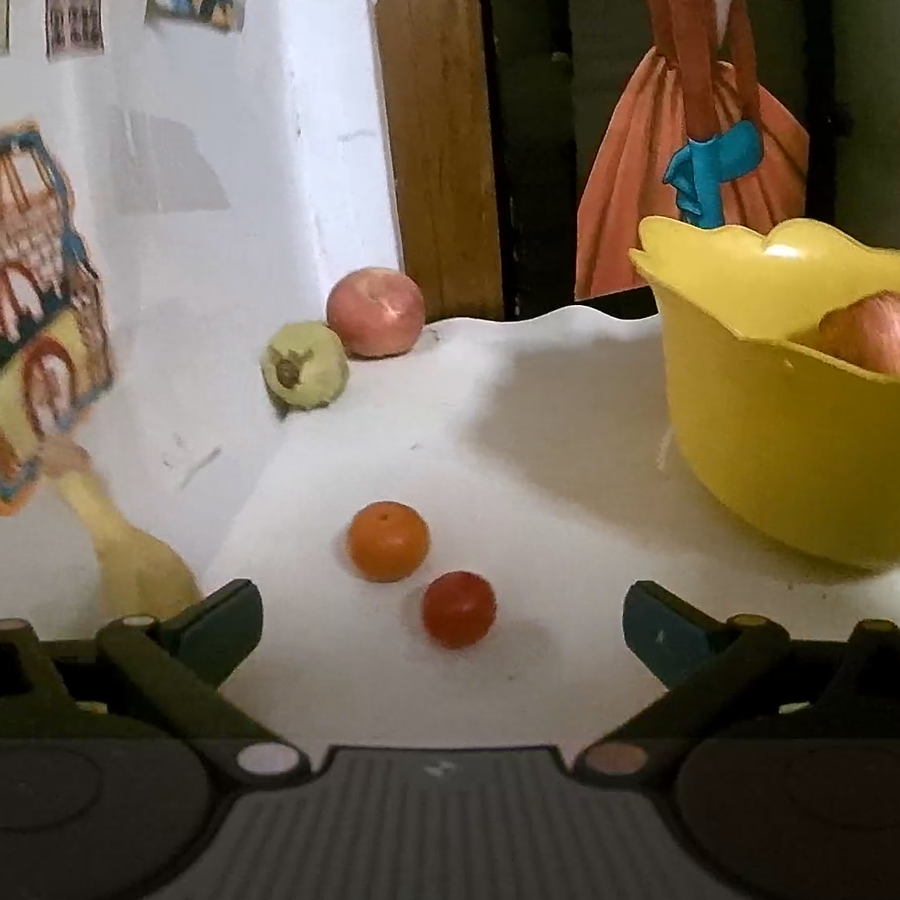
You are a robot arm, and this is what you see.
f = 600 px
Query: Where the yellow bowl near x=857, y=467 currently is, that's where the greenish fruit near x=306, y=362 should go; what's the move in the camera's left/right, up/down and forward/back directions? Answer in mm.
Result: right 200; down 52; back 179
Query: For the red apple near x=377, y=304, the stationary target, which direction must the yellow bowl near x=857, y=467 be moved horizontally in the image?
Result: left
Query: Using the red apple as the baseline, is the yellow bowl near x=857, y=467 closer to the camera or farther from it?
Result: closer
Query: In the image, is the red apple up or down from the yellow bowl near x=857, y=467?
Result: up
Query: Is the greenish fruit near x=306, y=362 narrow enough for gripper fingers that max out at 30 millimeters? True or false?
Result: false
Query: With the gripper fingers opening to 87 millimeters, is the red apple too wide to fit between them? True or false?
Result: false
